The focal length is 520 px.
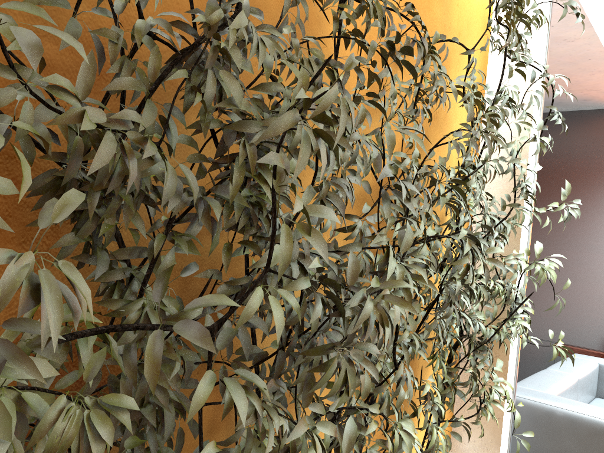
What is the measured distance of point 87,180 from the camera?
3.01 ft

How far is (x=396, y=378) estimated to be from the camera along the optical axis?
140 centimetres

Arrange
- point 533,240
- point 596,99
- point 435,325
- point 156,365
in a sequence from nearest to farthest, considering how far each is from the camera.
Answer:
point 156,365, point 435,325, point 596,99, point 533,240

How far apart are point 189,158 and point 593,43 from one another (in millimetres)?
3762

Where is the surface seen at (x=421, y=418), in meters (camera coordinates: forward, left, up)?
(2.42, -0.55, -0.89)

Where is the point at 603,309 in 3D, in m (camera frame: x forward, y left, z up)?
(5.10, -2.94, -0.81)

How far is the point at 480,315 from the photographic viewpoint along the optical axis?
2.13 metres

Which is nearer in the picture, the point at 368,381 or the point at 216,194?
the point at 216,194

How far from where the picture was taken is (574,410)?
2797mm

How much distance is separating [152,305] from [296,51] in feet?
1.95

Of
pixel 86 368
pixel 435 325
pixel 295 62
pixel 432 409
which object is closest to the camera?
pixel 86 368

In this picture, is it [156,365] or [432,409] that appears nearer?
[156,365]

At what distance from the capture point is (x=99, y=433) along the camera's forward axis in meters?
0.66

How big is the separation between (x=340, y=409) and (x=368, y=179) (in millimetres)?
911

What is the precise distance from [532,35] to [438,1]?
660 millimetres

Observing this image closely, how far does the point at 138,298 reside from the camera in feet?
3.17

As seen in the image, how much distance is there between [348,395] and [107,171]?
56 cm

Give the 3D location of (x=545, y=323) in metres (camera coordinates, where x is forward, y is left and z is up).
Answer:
(5.42, -2.52, -1.01)

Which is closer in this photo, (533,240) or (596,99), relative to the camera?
(596,99)

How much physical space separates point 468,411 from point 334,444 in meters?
1.63

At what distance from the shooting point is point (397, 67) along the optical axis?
2030mm

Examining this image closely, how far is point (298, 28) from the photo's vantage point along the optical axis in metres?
1.57

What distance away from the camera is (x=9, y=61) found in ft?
2.12
